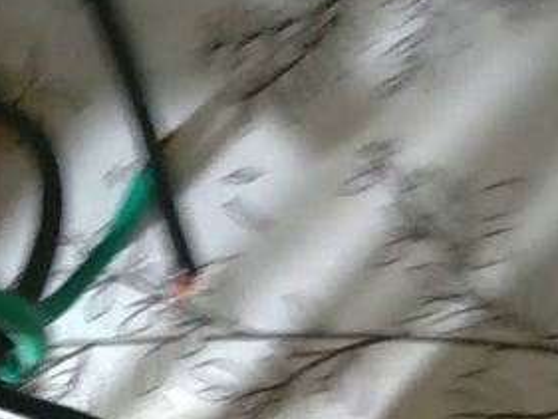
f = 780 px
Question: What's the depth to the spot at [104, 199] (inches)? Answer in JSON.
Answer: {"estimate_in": 3.8}

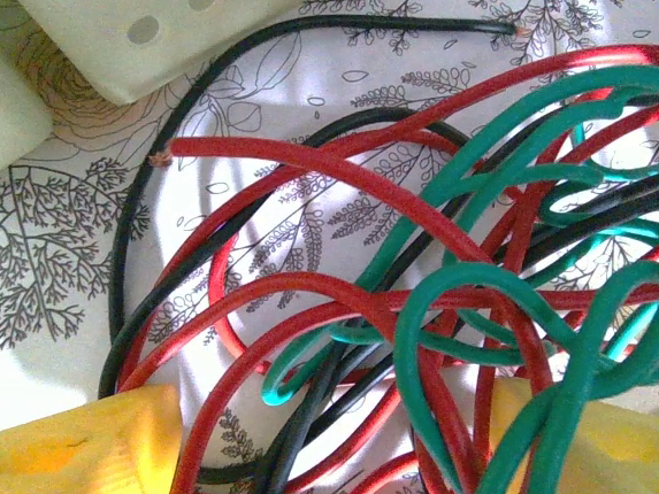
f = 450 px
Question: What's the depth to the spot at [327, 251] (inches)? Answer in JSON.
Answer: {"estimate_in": 4.3}

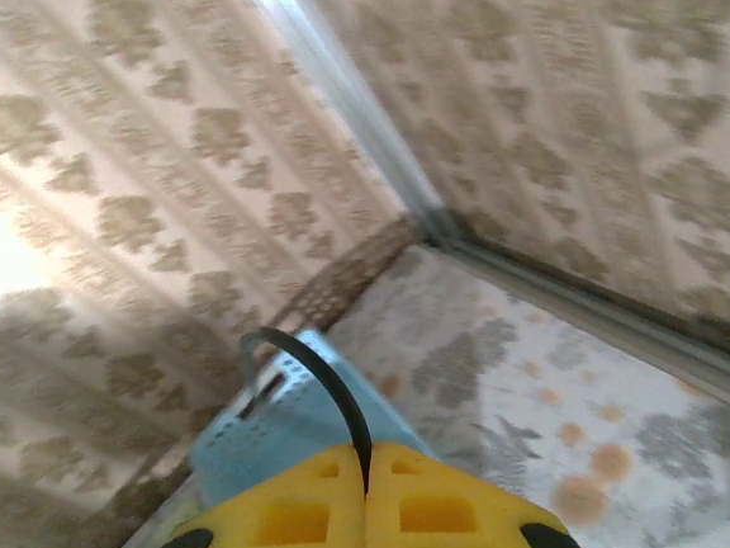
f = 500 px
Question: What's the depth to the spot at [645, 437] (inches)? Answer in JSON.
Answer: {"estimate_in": 15.6}

